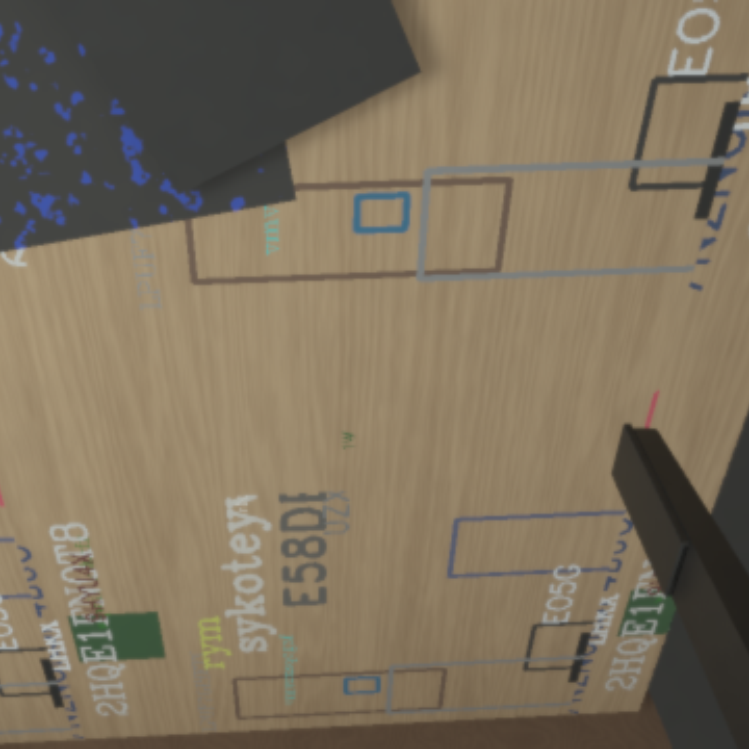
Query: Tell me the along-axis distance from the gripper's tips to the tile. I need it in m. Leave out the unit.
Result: 0.220
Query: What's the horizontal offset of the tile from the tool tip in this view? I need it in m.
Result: 0.012 left
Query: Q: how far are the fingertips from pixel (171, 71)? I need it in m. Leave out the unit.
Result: 0.222
